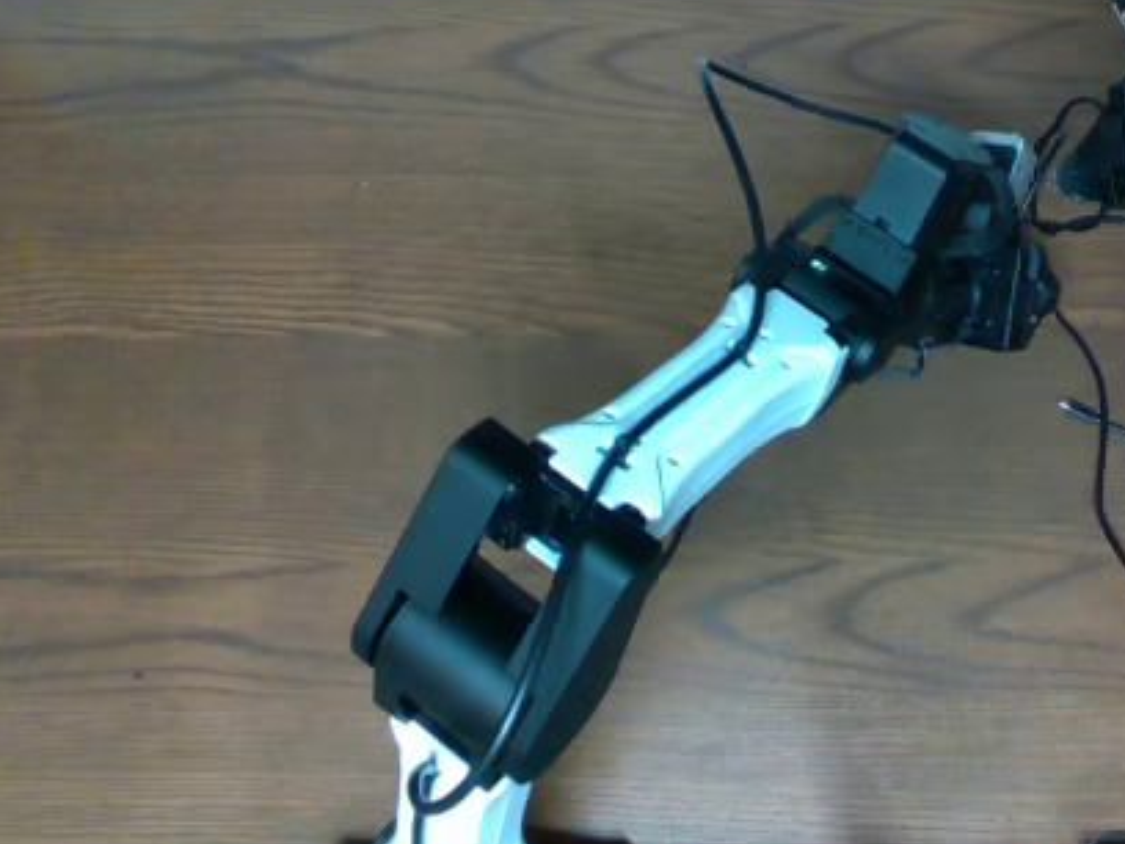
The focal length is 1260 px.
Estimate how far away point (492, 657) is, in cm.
49.3
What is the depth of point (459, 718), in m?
0.495
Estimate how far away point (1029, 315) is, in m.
0.771
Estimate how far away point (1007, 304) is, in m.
0.752
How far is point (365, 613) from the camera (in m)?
0.503
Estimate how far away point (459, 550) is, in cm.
48.5
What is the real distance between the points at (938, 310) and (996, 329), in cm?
4.9
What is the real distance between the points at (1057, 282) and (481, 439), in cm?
46.3
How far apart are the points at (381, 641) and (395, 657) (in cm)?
0.9
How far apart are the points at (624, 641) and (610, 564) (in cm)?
5.9
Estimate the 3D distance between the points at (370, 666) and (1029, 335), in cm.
44.6
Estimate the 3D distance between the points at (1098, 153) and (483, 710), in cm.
48.4
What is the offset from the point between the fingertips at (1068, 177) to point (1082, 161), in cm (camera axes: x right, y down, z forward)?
0.3, -0.6, -2.2
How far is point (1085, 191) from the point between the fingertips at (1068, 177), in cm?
2.6
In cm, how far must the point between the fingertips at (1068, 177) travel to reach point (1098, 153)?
3.1
